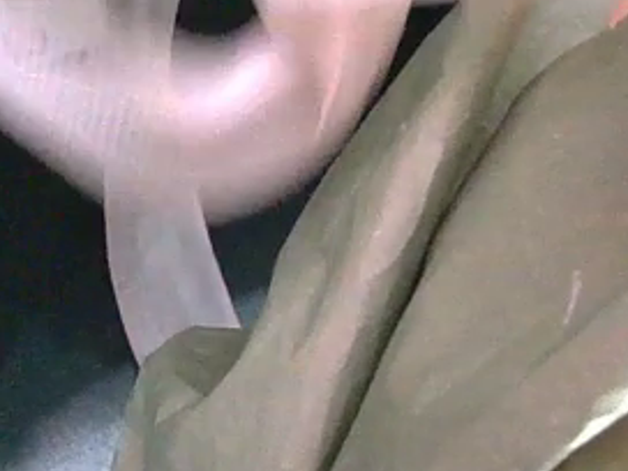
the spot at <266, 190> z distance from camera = 0.175m
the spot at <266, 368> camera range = 0.078m
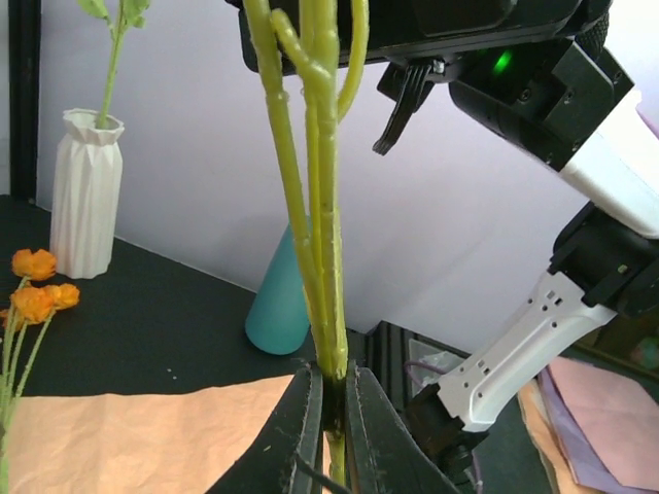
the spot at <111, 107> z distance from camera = 0.668m
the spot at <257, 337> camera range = 0.614m
